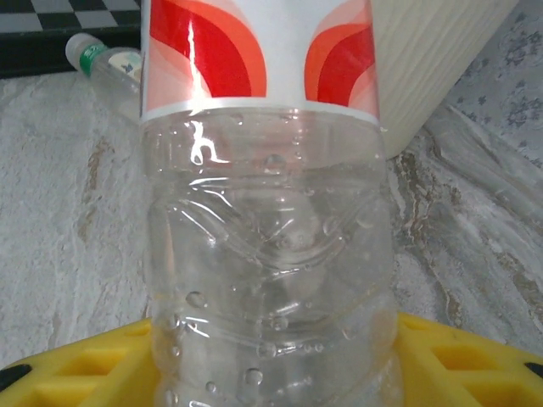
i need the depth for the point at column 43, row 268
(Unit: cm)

24.3 cm.

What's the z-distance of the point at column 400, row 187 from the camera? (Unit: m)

0.374 m.

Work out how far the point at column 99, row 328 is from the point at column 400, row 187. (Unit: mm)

319 mm.

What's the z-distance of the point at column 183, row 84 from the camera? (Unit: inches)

2.7 in.

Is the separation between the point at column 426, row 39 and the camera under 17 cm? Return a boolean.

False

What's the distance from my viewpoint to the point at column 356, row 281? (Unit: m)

0.073 m.

